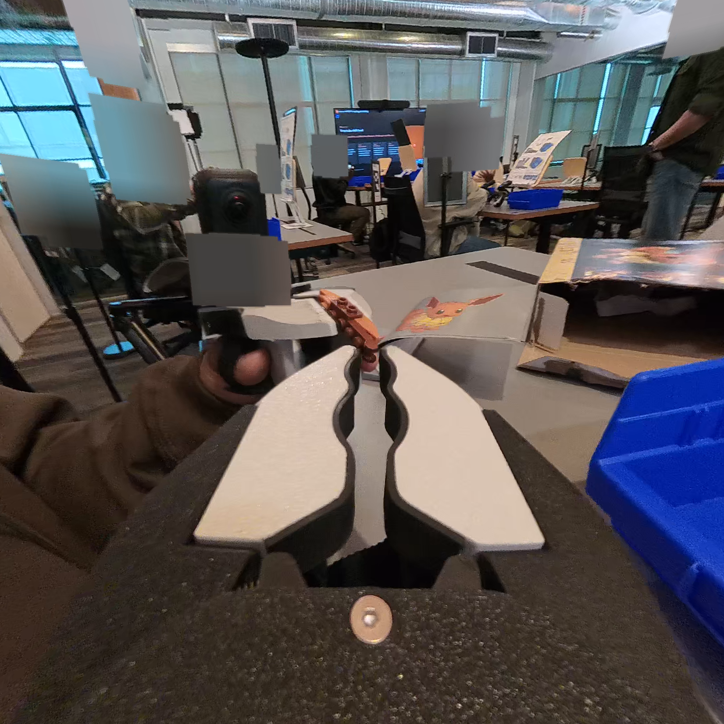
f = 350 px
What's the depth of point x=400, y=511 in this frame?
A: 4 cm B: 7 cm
B
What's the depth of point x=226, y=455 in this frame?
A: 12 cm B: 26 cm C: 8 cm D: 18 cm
C
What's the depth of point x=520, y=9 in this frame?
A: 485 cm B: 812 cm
A
